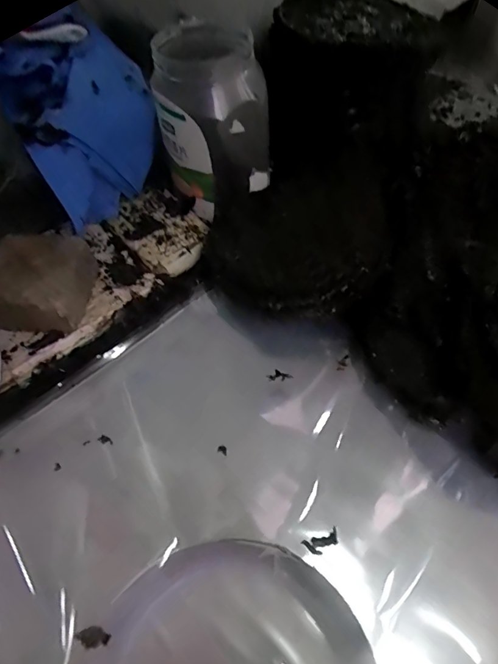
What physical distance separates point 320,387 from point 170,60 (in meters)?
0.382

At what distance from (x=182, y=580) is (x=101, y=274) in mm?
347

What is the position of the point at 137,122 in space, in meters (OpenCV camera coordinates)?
(-0.148, -0.277, 0.611)

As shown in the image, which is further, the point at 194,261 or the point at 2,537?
the point at 194,261

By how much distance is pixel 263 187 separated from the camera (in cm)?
59.1

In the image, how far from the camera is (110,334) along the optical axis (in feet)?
1.716

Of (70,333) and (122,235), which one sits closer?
(70,333)

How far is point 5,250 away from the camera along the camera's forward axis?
1.645 ft

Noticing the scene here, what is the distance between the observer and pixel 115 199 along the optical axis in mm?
616

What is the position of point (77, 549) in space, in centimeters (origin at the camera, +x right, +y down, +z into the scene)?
(-18.0, 22.7, 48.2)

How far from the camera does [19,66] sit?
0.505 meters

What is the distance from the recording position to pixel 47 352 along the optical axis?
0.504m

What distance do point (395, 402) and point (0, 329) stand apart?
0.432 metres

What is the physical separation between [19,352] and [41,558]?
0.704 feet

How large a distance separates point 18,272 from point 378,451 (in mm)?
407

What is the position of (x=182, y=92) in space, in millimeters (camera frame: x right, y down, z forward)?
(-74, -266, 512)

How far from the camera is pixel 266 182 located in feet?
1.939

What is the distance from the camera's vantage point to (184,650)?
379 millimetres

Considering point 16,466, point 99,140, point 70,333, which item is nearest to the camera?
point 16,466

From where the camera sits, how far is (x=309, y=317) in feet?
1.562

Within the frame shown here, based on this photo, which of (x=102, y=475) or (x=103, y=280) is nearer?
(x=102, y=475)

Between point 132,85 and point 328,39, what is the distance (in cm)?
26.0

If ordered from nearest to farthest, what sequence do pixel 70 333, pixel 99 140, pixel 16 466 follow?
pixel 16 466
pixel 70 333
pixel 99 140
